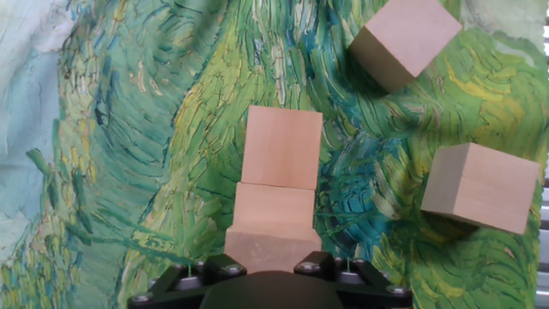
[request] To reach the top block at pixel [283, 130], does the plain light-tan wooden cube at pixel [481, 183] need to go left or right, judging by the image?
[reply] left
[request] Is the top block at pixel [283, 130] too wide relative to a 0.04 m gripper opening?
[reply] yep
[request] With respect to the picture, does the plain light-tan wooden cube at pixel [481, 183] head down or up to reach the top block at pixel [283, 130]?
[reply] up
